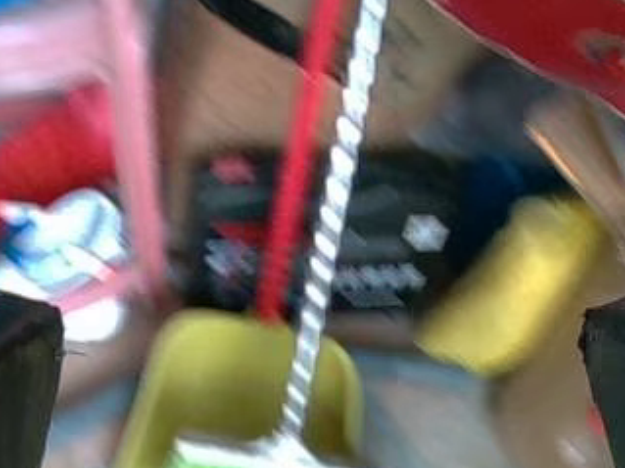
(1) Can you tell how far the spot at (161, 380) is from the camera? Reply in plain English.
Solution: The photo places the spot at (161, 380) at a depth of 874 mm.
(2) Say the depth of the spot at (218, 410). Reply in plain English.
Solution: Relative to the camera, the spot at (218, 410) sits at a depth of 894 mm.
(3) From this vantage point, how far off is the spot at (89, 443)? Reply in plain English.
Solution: The z-distance from the camera to the spot at (89, 443) is 880 mm.
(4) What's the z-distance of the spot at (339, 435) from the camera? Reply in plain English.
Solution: Seen from the camera, the spot at (339, 435) lies at a depth of 858 mm.
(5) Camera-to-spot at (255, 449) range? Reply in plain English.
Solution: Relative to the camera, the spot at (255, 449) sits at a depth of 806 mm.
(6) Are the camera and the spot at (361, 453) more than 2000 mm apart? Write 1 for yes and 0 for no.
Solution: 0
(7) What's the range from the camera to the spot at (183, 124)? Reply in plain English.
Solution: Measured from the camera, the spot at (183, 124) is 965 mm away.
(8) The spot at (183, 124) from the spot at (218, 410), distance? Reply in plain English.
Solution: A string stretched from the spot at (183, 124) to the spot at (218, 410) would measure 345 mm.
